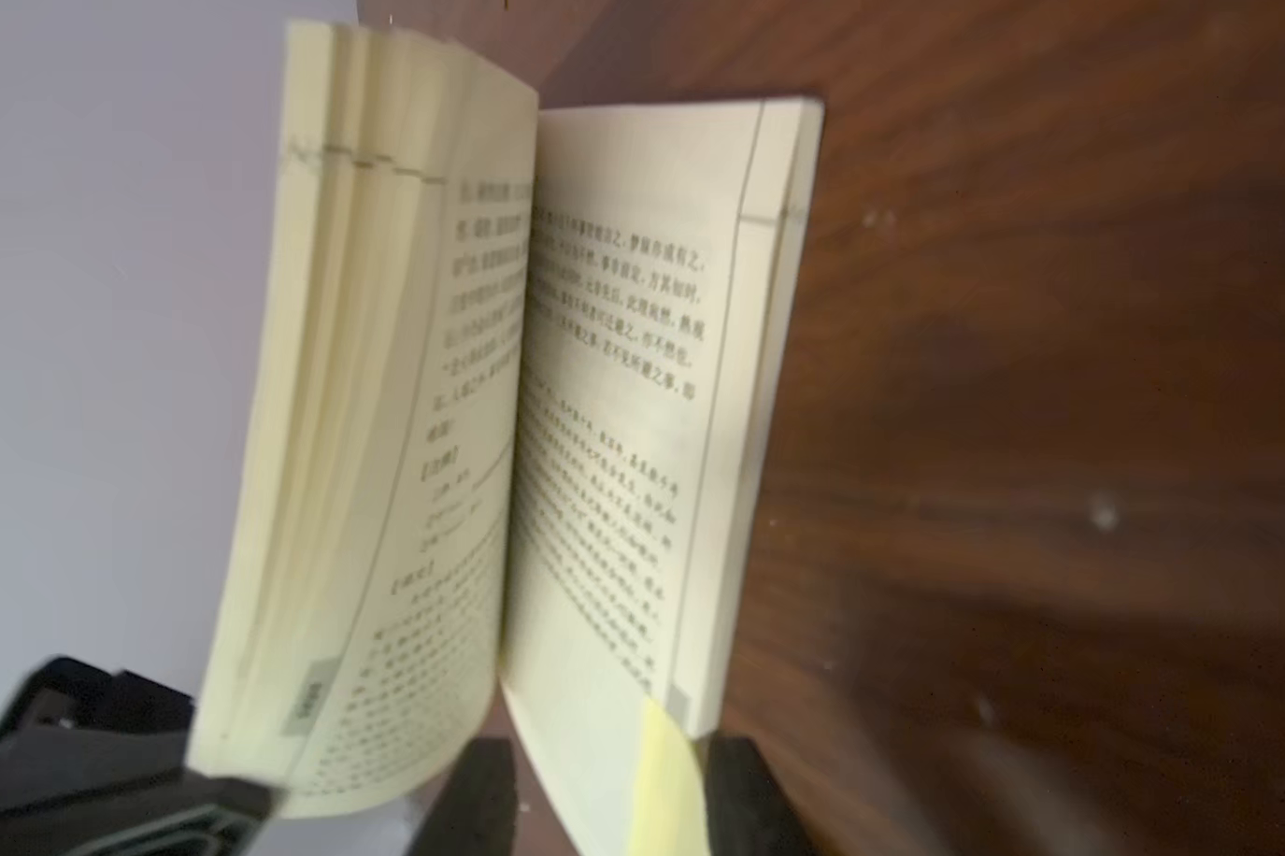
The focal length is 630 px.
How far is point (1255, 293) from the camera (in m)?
0.06
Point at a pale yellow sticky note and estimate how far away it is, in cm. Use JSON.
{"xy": [669, 830], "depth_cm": 14.1}
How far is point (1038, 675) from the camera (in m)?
0.07
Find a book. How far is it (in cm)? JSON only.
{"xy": [563, 495], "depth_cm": 18.2}
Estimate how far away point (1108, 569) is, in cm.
6.6
